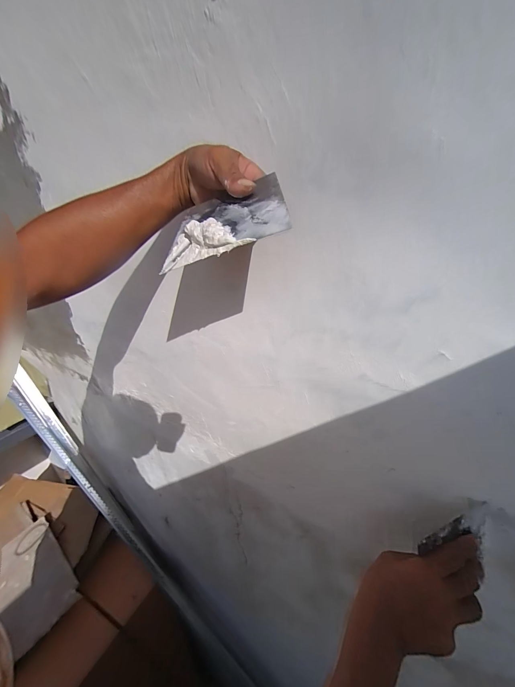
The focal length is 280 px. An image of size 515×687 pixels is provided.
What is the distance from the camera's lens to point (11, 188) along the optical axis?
0.694 meters

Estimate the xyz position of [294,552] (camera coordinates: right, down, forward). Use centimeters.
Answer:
(8.7, 48.8, 64.4)

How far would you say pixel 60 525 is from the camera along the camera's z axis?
1.248m

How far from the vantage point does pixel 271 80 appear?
266 millimetres

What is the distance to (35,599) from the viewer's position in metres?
1.002

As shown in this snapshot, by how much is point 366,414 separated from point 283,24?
16.24 inches

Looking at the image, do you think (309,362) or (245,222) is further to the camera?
(309,362)

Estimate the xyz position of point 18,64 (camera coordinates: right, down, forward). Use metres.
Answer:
(-0.400, -0.466, 0.461)

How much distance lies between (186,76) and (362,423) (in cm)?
47.6

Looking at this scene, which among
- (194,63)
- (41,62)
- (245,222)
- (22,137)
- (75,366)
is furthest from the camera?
(75,366)

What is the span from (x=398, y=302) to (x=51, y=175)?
709 mm

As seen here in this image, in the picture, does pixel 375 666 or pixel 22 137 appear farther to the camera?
pixel 22 137

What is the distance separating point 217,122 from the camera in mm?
330

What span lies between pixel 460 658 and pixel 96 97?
1.100 metres

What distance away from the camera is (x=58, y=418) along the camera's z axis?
124.0cm

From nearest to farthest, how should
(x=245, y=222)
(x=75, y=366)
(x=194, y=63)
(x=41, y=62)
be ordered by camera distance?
1. (x=245, y=222)
2. (x=194, y=63)
3. (x=41, y=62)
4. (x=75, y=366)

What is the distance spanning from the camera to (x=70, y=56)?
390mm

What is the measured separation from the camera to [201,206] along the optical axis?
1.063 feet

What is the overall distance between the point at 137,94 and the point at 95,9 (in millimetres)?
89

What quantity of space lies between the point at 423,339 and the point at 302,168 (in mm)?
226

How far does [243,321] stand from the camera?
42.0 cm

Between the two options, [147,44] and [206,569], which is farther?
[206,569]

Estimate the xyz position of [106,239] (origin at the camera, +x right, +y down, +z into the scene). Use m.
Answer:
(-0.177, -0.122, 0.322)
